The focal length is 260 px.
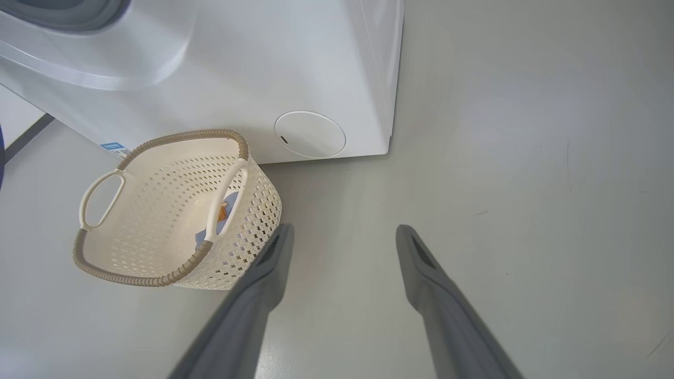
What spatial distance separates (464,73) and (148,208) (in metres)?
0.645

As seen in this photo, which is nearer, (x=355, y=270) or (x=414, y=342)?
(x=414, y=342)

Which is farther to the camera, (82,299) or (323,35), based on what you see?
(82,299)

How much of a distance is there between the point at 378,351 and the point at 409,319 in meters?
0.053

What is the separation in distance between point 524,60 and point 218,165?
56.5 cm

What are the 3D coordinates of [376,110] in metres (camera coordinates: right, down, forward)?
(0.052, -0.098, 0.339)

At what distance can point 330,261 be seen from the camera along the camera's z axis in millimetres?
379

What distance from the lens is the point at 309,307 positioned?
1.179 feet

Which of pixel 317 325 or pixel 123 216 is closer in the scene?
pixel 317 325

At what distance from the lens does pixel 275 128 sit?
39.8 centimetres

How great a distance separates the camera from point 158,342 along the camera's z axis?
0.425 meters

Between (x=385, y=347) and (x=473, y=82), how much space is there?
1.439 ft

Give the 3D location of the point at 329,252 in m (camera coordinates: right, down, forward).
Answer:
(-0.010, 0.100, 0.386)

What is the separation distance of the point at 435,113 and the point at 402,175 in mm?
131

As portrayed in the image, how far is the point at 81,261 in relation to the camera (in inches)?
14.26

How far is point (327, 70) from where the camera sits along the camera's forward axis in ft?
0.947

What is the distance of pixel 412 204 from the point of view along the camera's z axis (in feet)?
1.233

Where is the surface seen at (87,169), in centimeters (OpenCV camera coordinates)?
(-84.4, -5.5, 84.3)

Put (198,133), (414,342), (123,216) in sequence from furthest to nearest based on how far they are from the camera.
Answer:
1. (123,216)
2. (198,133)
3. (414,342)

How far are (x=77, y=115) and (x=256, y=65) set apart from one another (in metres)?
0.404

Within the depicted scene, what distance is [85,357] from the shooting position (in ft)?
1.547

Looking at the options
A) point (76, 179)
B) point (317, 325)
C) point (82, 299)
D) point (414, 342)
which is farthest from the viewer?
point (76, 179)

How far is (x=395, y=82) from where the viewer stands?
48.9 cm
